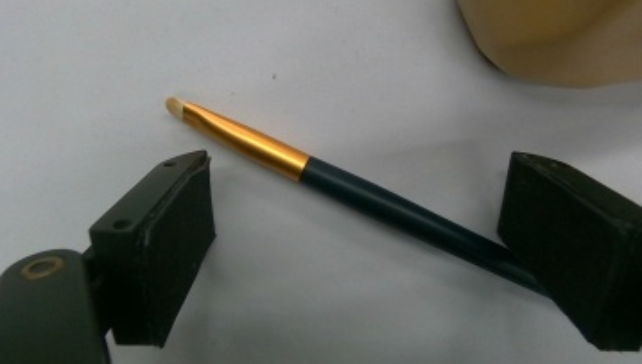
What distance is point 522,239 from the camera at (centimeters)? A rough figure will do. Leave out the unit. 8
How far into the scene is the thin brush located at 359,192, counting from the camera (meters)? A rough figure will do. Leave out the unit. 0.10
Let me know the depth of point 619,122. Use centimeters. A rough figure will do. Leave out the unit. 11
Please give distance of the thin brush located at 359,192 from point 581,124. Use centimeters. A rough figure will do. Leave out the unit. 7
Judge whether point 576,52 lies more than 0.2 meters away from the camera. No
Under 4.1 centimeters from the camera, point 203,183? No
